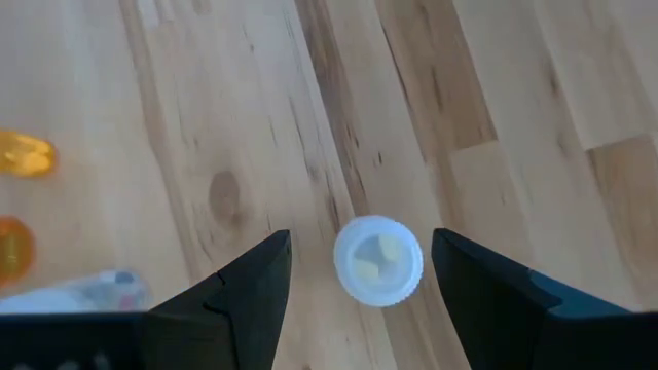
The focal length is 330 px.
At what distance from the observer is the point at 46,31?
187 mm

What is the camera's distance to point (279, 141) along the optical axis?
181mm

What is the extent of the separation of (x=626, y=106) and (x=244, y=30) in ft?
0.715

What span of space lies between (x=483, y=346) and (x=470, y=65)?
0.511 ft

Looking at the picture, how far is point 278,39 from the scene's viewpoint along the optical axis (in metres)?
0.186

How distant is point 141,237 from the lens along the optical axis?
17.6 centimetres

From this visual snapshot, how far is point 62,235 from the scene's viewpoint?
176 mm

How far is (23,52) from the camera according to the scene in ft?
0.610

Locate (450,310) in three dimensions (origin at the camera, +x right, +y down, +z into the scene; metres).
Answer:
(0.033, 0.035, 0.094)

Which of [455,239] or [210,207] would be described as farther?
[210,207]

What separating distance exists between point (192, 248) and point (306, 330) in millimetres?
74

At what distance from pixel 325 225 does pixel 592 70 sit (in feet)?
0.567

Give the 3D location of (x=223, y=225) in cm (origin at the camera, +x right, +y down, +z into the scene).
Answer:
(-5.9, 2.1, 17.7)

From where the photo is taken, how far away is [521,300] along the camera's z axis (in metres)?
0.064

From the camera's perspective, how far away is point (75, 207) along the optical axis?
0.178m

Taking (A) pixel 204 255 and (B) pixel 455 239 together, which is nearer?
(B) pixel 455 239

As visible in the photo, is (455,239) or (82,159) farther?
(82,159)

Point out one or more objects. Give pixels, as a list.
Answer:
- upright white-capped bottle (377, 260)
